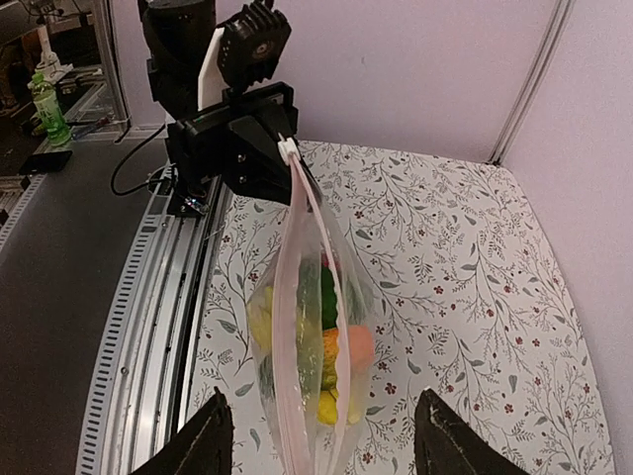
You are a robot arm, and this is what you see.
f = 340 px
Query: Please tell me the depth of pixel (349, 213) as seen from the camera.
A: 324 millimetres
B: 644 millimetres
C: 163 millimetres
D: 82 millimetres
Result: B
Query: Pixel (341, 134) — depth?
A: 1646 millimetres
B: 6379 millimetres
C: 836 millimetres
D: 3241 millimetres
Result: C
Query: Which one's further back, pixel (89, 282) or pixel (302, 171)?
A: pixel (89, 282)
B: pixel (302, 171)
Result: A
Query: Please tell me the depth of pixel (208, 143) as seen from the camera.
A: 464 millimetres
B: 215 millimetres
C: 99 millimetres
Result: B
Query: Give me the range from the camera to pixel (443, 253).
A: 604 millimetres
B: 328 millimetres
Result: A
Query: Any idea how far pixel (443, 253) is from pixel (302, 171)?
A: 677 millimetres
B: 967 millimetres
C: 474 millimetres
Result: C
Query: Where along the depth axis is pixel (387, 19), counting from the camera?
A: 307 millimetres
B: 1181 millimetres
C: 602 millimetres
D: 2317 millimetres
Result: C
